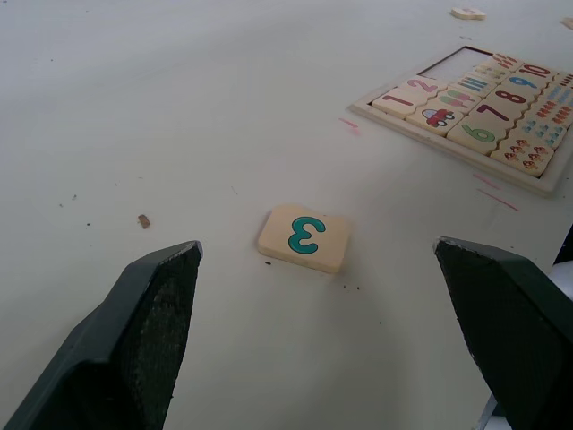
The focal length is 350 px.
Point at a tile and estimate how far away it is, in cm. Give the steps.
Position in the image: (301, 236)
Endpoints: (265, 225), (345, 248)
Apparent size = sqrt((345 - 265)^2 + (248 - 225)^2) = 83 px
Real size: about 3.5 cm
Distance from the camera = focal length * real size / apparent size = 350 * 3.5 / 83 = 14.8 cm
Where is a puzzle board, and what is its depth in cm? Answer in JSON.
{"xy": [488, 107], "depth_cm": 24.3}
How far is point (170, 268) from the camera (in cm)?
7.8
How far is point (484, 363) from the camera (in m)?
0.079
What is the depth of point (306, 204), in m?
0.167
